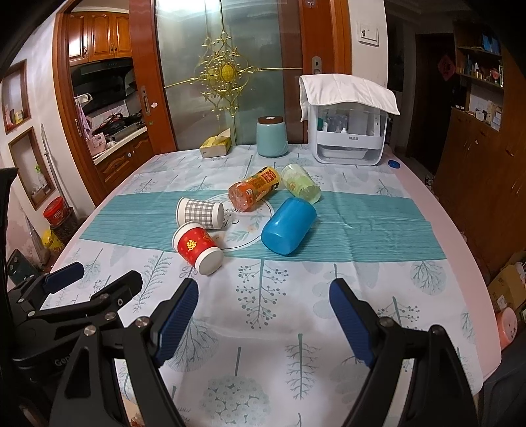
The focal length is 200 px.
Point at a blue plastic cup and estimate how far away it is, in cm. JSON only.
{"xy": [288, 227], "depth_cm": 33.2}
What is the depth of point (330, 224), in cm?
40.7
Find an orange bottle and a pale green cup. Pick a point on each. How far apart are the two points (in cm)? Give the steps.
Orange bottle: at (255, 192), depth: about 43.8 cm
Pale green cup: at (301, 182), depth: about 43.5 cm
Difference in the image plane: about 10.5 cm
Depth difference = 43.8 - 43.5 = 0.3 cm
Total distance = sqrt(difference in the image plane^2 + depth difference^2) = sqrt(10.5^2 + 0.3^2) = 10.5 cm
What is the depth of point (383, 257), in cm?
33.0
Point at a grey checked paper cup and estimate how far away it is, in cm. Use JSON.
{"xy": [201, 213], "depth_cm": 37.7}
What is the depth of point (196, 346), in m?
0.24
